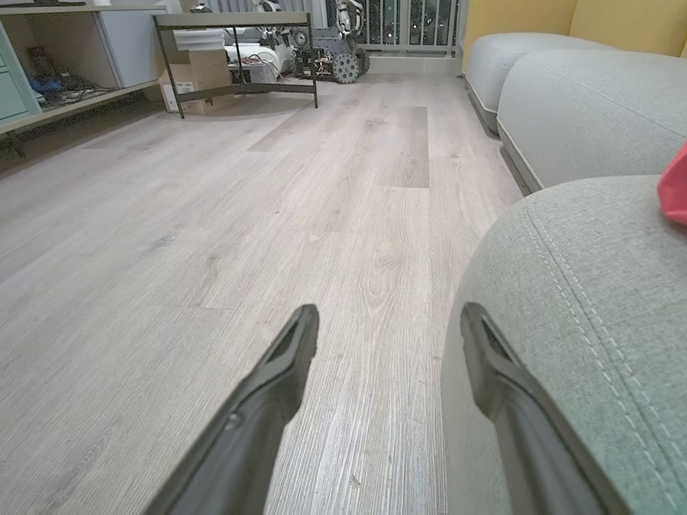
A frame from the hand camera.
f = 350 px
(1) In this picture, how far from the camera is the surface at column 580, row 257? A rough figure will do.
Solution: 8 in.
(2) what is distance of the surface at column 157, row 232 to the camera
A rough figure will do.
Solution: 39 in.
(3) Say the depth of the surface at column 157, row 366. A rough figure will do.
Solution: 24 in.
